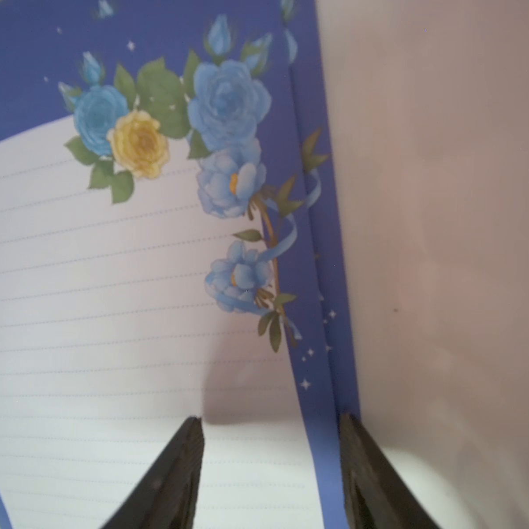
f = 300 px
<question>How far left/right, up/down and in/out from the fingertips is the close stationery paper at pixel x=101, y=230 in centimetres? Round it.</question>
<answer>left by 6, up by 5, forward by 3</answer>
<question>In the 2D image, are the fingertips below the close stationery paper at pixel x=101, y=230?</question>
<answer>yes</answer>
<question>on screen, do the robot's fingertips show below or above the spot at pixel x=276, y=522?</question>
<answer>above</answer>
